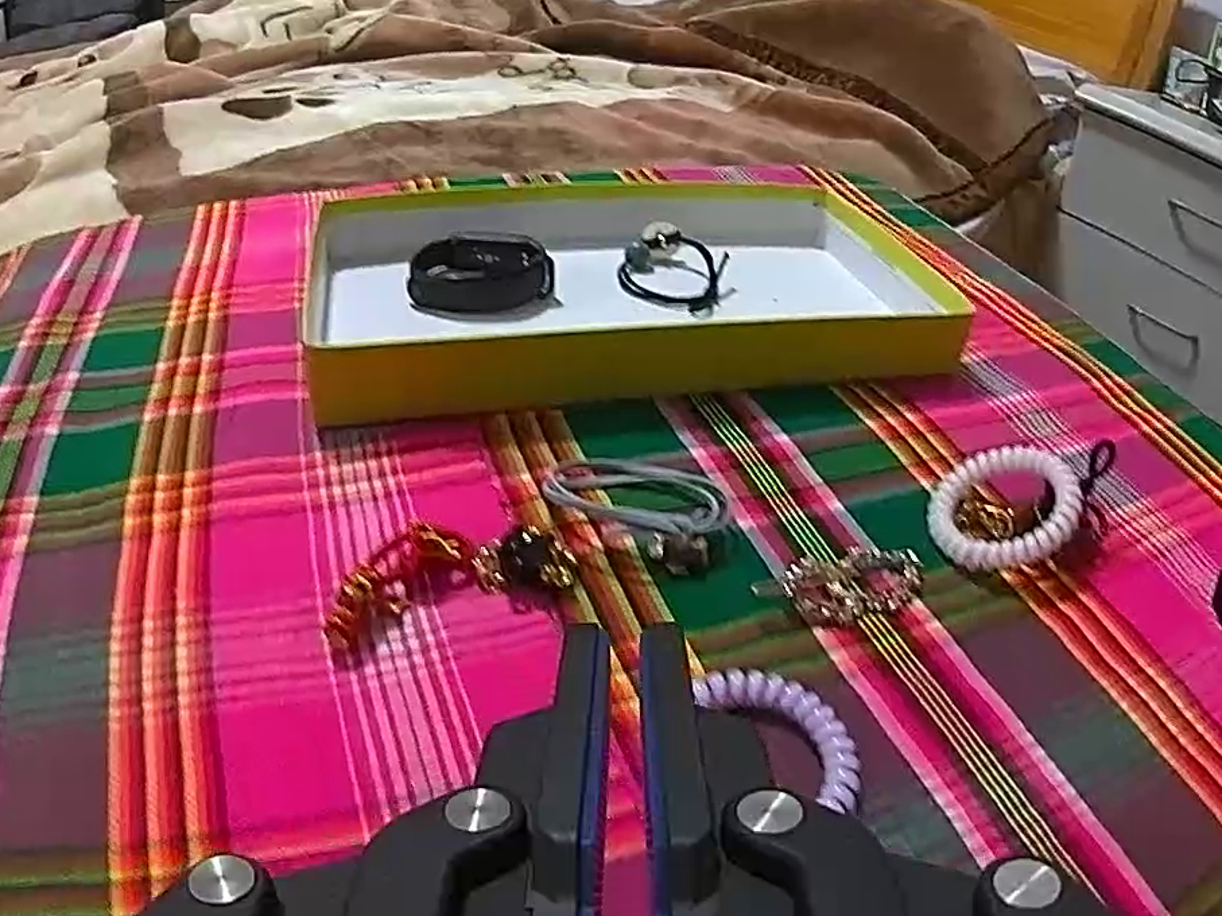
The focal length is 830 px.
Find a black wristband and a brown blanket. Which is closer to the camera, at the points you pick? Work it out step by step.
Black wristband: pixel (474, 271), depth ≈ 38.6 cm
Brown blanket: pixel (361, 63), depth ≈ 101.8 cm
Depths: 38.6 < 101.8
Answer: black wristband
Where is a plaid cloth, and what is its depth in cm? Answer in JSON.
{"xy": [70, 653], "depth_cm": 18.7}
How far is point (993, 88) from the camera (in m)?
0.880
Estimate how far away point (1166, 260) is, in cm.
82.8
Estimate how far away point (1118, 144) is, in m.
0.831
